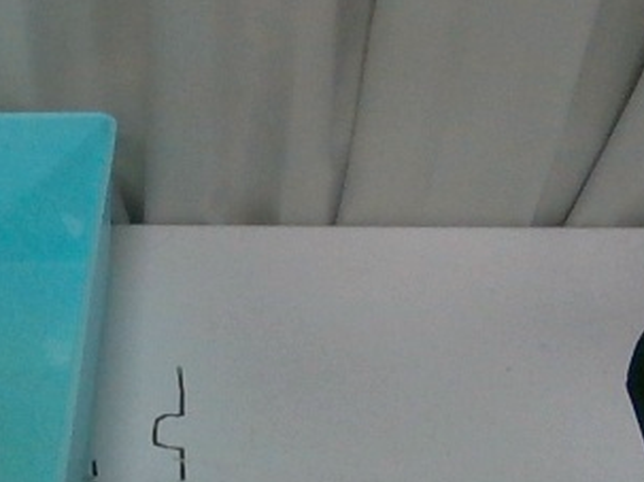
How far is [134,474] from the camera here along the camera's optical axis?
1.296 feet

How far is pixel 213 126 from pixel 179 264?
0.287ft

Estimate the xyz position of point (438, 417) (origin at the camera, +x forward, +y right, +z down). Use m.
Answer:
(0.449, 0.057, 0.088)

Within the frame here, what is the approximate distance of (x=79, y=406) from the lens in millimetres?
317

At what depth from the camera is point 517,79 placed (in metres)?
0.504

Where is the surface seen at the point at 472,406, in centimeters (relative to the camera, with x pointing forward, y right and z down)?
(45.9, 7.5, 8.4)

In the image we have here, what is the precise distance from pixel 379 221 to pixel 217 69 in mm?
160

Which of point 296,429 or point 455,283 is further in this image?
point 455,283

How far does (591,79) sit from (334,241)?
0.600 ft

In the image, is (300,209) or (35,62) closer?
(35,62)

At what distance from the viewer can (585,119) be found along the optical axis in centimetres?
54.7

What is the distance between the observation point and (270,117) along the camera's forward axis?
0.501m

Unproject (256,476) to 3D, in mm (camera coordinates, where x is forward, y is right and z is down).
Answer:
(405, -32, 109)

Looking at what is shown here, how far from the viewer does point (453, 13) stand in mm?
469

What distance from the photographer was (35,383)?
0.423 m

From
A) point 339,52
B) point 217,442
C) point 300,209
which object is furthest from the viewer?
point 300,209

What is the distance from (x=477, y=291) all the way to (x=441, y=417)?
10.5cm

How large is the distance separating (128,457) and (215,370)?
0.232 feet

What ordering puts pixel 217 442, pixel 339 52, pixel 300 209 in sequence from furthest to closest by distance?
pixel 300 209 > pixel 339 52 > pixel 217 442

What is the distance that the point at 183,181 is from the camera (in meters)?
0.524

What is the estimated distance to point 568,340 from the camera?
1.661ft

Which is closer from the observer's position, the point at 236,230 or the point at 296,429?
the point at 296,429
